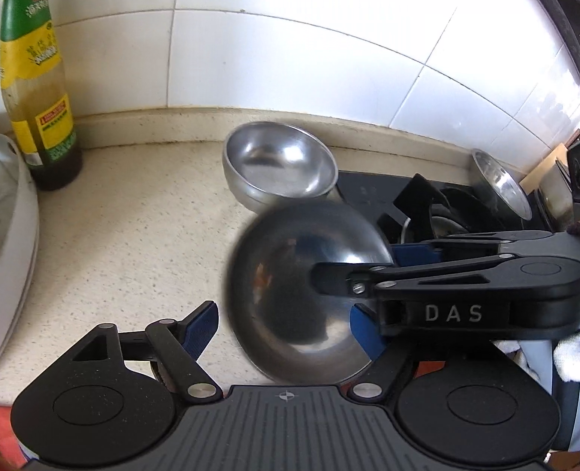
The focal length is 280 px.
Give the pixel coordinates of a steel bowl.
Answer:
[306, 297]

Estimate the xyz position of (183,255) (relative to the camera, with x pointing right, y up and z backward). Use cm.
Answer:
(-9.2, -1.7, -22.9)

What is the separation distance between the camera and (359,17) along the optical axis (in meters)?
0.223

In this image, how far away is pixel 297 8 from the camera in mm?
207

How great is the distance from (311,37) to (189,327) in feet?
0.942

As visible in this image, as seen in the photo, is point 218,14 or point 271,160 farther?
point 271,160

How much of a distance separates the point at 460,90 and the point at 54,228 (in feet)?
1.816

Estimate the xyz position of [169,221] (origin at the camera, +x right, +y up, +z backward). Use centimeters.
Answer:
(-11.1, 1.3, -24.3)

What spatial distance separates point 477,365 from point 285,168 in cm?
26.2

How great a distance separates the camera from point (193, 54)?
0.224m

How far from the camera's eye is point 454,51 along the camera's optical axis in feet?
0.885

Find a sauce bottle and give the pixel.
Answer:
[36,102]

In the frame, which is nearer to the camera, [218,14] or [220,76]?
[218,14]

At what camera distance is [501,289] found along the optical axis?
6.1 cm

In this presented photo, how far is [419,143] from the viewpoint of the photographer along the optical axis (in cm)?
41.0

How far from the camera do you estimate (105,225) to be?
0.220m

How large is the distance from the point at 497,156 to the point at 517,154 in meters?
0.098

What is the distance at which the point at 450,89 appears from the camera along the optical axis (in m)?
0.329

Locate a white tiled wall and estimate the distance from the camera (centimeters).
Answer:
[287,57], 25.6 centimeters

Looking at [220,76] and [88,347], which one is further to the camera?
[220,76]
